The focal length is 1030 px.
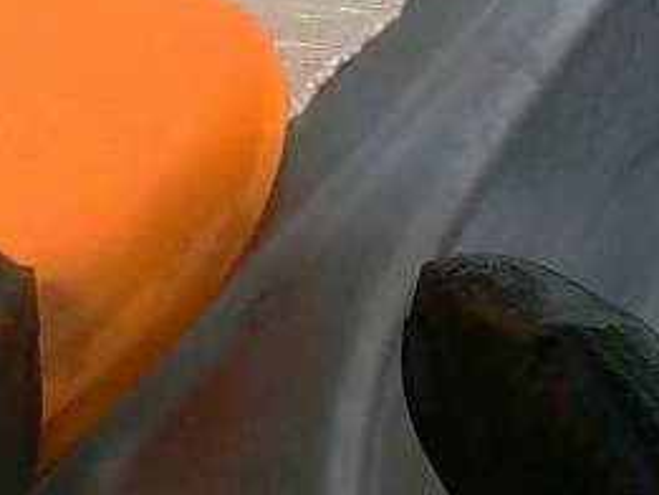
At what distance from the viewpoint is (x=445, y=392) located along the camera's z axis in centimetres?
9.7

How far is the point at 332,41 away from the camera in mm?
181

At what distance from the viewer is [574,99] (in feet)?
0.67

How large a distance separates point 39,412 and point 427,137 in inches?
3.48

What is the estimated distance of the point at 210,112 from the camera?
0.488ft

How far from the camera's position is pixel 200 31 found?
166mm

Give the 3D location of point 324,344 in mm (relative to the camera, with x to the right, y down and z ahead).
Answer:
(-1, 11, 120)

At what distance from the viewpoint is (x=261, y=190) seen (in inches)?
5.63

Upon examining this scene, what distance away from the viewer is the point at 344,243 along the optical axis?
0.14 meters

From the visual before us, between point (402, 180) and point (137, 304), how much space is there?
5.0 centimetres

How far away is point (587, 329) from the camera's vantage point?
0.08 meters

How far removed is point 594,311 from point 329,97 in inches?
3.52

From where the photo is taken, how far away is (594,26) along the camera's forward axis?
0.688 feet

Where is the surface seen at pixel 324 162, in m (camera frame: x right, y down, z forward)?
(-0.001, -0.013, 0.154)

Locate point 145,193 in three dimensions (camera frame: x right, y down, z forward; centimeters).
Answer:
(-2.5, -0.7, 13.4)
